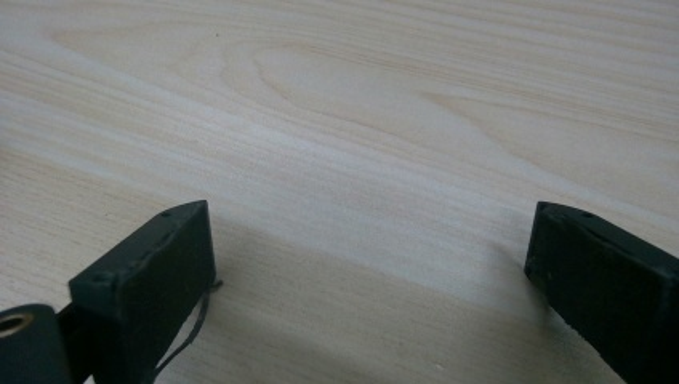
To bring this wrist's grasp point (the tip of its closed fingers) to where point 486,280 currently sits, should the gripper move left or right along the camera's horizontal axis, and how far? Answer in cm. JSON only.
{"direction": "right", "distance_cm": 3.3}

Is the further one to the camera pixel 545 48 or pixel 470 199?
pixel 545 48

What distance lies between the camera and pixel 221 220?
0.106 m

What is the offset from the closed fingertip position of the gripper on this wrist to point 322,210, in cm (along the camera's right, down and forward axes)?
(-1.4, -0.3, -0.5)

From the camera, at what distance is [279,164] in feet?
0.379

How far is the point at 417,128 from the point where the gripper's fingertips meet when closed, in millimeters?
37

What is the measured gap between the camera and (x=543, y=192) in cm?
11.0

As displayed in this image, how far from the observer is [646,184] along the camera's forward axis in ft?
0.364

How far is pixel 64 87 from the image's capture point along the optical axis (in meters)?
0.132

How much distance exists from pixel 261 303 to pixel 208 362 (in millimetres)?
19

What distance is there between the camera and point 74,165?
0.115 m

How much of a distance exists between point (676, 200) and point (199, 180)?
0.151 metres

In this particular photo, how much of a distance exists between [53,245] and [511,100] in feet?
0.522

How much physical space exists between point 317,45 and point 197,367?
0.121 m

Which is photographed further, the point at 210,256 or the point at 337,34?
the point at 337,34

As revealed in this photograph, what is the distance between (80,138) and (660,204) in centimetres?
19.3

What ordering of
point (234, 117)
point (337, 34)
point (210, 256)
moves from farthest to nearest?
point (337, 34)
point (234, 117)
point (210, 256)

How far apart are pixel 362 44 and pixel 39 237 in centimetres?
13.1

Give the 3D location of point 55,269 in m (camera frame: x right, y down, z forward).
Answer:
(-0.081, 0.022, 0.099)

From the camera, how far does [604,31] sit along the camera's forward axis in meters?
0.145

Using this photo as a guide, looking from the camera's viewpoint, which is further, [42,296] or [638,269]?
[42,296]

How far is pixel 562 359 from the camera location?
3.46 inches

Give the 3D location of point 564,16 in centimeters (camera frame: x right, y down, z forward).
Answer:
(9.9, -7.7, 15.0)

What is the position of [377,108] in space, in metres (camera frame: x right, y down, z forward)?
(0.014, -0.031, 0.127)

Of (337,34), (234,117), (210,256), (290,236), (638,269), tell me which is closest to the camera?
(638,269)

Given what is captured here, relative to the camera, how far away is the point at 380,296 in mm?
95

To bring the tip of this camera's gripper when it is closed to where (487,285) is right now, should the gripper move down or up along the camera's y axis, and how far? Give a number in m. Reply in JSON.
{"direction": "down", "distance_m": 0.018}
